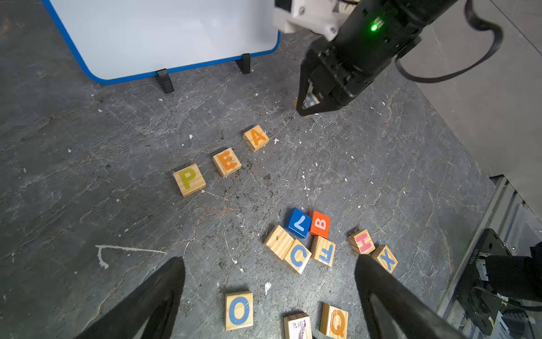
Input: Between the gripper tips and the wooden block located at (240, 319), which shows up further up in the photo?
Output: The gripper tips
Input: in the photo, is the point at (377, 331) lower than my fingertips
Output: Yes
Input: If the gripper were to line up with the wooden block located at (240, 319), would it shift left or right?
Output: Left
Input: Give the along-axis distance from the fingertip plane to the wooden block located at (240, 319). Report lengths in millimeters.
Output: 48 mm
